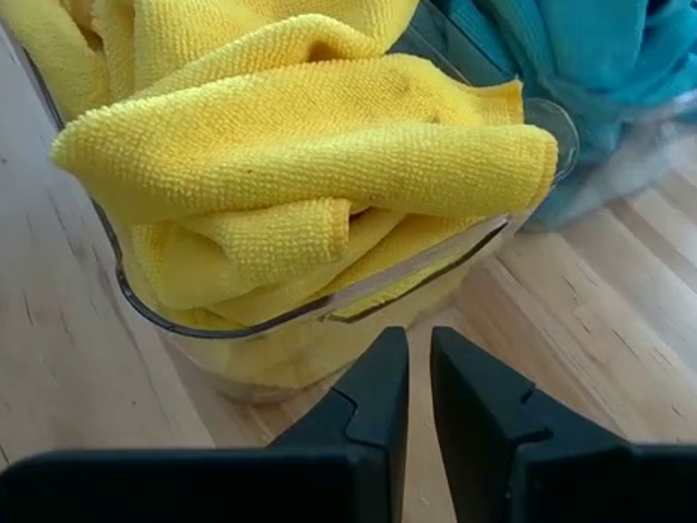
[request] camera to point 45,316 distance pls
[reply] 24.5 cm
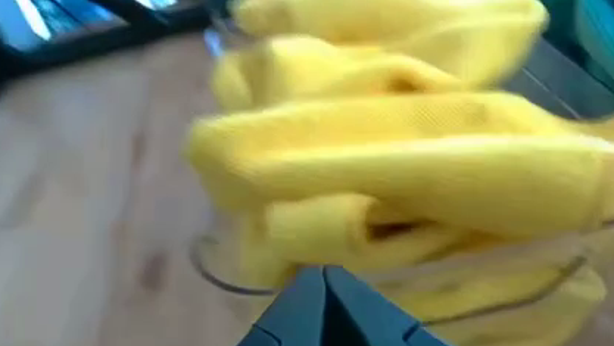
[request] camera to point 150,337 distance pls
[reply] 27.1 cm
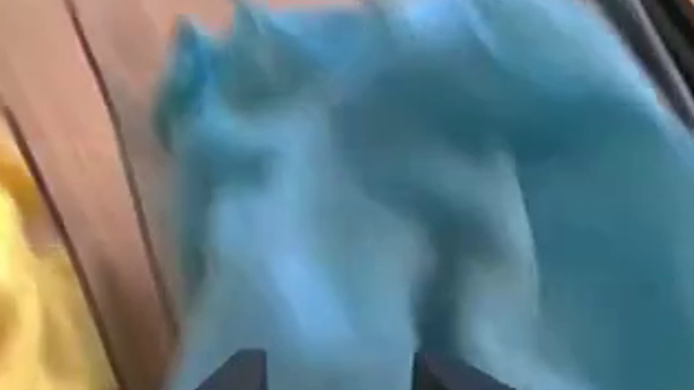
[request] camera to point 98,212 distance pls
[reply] 29.9 cm
